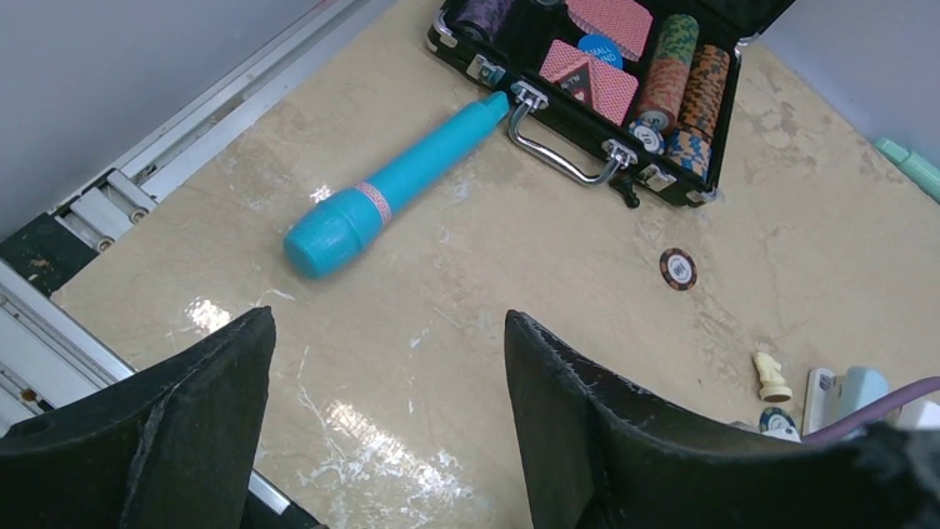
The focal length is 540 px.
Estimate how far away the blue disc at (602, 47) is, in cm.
52.8
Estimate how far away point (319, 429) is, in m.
0.347
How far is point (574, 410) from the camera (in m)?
0.086
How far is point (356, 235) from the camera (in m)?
0.359
